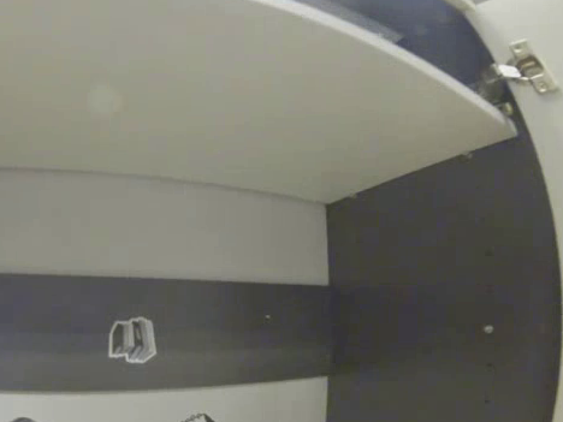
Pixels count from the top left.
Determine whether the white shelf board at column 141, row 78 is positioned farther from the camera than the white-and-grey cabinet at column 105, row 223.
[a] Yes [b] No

b

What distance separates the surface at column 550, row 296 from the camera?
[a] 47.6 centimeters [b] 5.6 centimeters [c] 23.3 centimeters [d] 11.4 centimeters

c

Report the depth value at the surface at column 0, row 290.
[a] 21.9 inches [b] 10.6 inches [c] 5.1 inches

b

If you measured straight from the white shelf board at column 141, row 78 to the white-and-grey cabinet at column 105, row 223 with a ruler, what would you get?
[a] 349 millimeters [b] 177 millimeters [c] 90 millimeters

b

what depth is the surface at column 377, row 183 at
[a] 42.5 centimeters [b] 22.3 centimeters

a

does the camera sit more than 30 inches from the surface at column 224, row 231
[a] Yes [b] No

b

